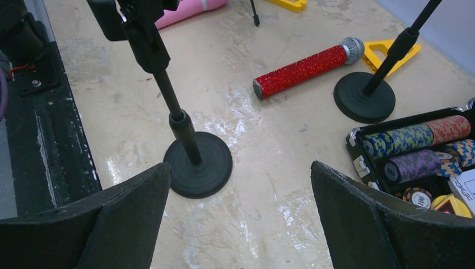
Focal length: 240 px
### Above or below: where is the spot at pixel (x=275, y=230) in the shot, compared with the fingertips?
The spot at pixel (x=275, y=230) appears below the fingertips in the shot.

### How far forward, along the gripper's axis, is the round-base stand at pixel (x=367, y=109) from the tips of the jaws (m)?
In the pointing direction, the distance still to close between the jaws and the round-base stand at pixel (x=367, y=109) is 0.246 meters.

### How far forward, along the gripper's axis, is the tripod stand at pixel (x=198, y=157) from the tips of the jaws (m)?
In the pointing direction, the distance still to close between the jaws and the tripod stand at pixel (x=198, y=157) is 0.143 meters.

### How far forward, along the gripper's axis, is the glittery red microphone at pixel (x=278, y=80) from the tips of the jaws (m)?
In the pointing direction, the distance still to close between the jaws and the glittery red microphone at pixel (x=278, y=80) is 0.285 meters.

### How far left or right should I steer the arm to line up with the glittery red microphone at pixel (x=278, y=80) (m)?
Laterally, the glittery red microphone at pixel (x=278, y=80) lies away from the gripper tips by 0.066 meters to the right.

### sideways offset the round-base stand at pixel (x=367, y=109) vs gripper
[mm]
I need to move sideways to line up with the round-base stand at pixel (x=367, y=109), and the move is 223 millimeters to the right.

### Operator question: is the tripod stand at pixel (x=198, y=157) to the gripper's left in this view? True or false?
True

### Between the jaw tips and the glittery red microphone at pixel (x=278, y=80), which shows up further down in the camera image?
In the camera image, the jaw tips appear further down.

